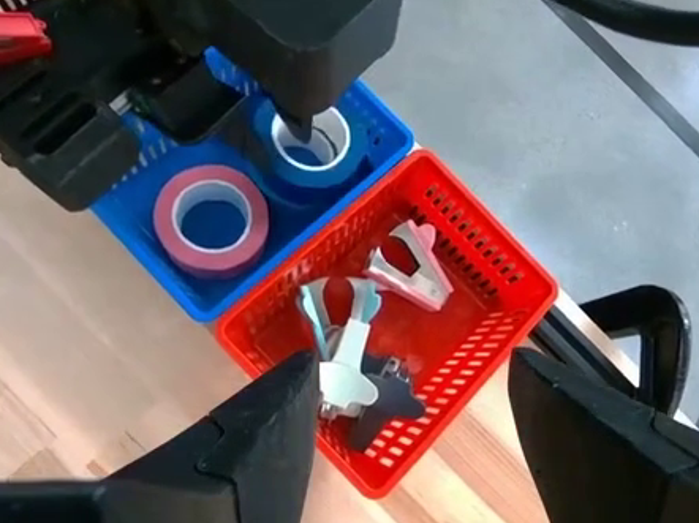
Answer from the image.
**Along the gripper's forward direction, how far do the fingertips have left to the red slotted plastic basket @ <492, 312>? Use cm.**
19.7cm

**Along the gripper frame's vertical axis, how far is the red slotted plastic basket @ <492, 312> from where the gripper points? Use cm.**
Down by 7.4cm

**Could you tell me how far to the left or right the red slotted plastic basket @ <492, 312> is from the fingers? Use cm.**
Right by 6.4cm

